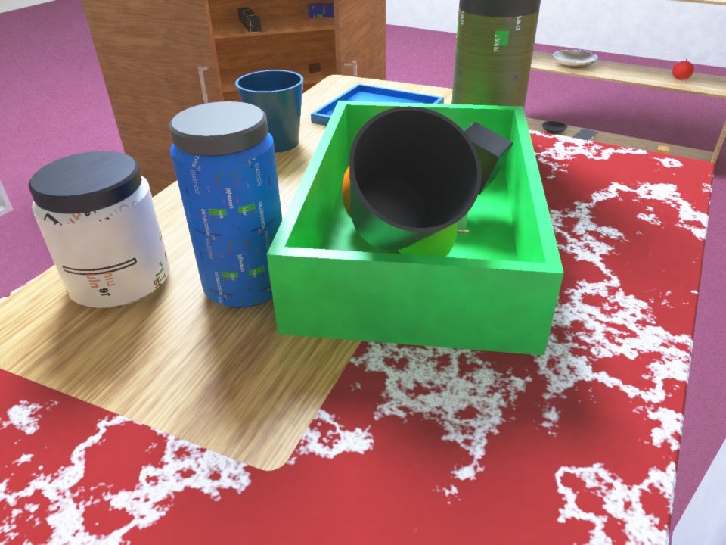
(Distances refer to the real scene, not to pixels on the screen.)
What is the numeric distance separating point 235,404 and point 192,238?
135 millimetres

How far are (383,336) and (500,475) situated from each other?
13.3 centimetres

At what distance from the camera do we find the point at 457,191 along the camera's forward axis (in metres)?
0.42

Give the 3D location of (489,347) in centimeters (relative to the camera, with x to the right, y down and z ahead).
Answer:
(9.3, 5.5, 42.3)

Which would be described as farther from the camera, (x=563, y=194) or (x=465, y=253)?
(x=563, y=194)

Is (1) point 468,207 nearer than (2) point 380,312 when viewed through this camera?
Yes

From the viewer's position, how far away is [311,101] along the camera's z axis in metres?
0.85

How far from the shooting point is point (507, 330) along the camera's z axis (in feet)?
1.35

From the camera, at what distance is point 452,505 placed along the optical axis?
0.33 m

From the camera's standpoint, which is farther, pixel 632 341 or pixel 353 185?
pixel 632 341

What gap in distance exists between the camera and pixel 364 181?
455 mm

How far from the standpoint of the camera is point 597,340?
433 mm

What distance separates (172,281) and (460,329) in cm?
25.4

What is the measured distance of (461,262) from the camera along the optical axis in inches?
15.27

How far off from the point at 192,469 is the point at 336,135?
1.178ft

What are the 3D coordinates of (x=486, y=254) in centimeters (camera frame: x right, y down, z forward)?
(11.2, -1.6, 52.0)

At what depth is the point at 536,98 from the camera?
278.6 cm
